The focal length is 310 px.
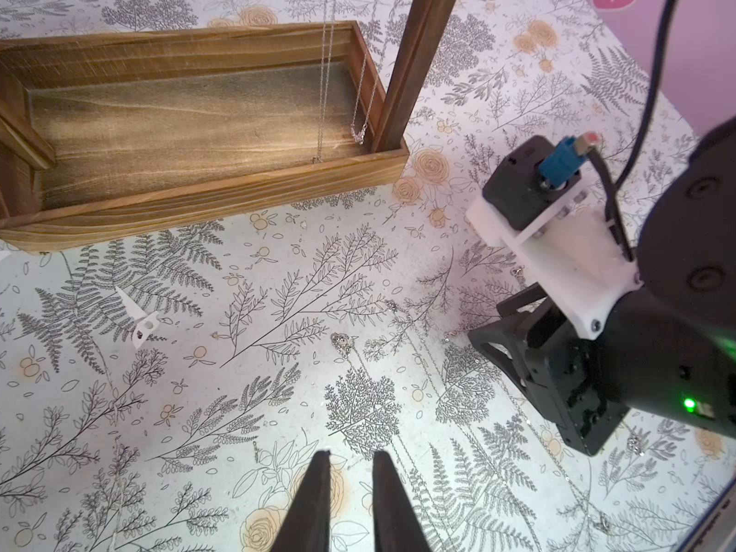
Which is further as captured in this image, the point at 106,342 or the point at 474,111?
the point at 474,111

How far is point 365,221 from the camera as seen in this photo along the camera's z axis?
28.4cm

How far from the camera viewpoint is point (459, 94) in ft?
1.15

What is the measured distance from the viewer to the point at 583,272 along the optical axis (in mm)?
157

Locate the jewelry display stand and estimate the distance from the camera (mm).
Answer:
(196, 191), 223 mm

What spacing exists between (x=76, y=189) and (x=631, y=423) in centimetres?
49.8

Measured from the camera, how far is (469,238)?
295 millimetres

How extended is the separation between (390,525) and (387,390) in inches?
7.02

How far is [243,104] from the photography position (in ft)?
0.96

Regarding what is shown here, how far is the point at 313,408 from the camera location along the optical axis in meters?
0.23

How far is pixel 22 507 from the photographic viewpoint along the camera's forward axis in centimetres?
17.8

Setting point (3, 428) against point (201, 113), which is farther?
point (201, 113)

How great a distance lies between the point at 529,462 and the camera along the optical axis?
0.798 ft

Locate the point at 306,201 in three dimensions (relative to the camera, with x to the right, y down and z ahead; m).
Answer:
(-0.056, -0.062, 0.278)

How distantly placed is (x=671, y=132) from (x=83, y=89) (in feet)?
2.12

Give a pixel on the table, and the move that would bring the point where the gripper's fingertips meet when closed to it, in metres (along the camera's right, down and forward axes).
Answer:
(72, 382), offset (-0.199, 0.014, 0.109)

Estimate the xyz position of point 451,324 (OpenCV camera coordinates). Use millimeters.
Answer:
(70, 39, 264)

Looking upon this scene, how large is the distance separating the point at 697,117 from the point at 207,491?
2.310 feet

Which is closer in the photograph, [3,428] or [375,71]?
[3,428]
